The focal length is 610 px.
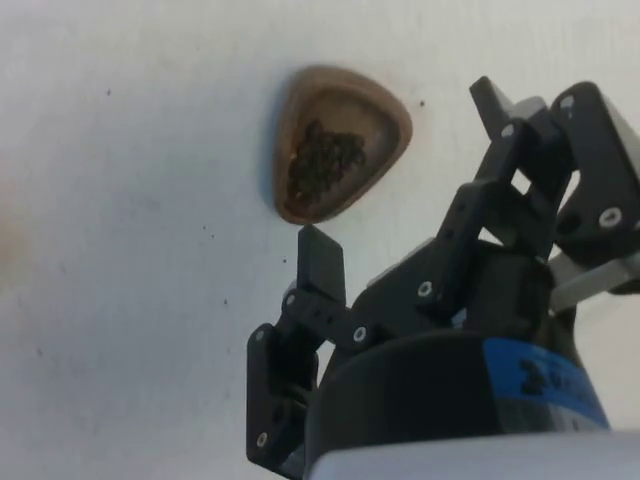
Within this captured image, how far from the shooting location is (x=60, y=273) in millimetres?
382

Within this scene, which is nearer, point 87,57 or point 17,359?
point 87,57

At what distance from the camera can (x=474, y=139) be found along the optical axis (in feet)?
1.23

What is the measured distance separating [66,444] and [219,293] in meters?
0.18

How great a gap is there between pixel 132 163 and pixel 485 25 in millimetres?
212

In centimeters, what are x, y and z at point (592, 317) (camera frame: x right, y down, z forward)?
(21.1, 5.2, 47.9)

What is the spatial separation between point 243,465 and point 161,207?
25.3cm

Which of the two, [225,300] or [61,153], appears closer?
[61,153]

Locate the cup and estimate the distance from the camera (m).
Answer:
(337, 140), 0.357 m

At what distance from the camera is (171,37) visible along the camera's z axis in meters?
0.32

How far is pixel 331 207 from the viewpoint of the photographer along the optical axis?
367mm

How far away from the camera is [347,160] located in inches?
14.26

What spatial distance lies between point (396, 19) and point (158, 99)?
13.5 cm

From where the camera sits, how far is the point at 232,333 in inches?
16.97

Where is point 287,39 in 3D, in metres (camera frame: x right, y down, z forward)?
(-0.018, -0.112, 0.325)

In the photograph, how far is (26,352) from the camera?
0.41 metres

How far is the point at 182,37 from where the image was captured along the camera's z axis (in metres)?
0.32

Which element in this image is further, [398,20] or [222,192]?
[222,192]
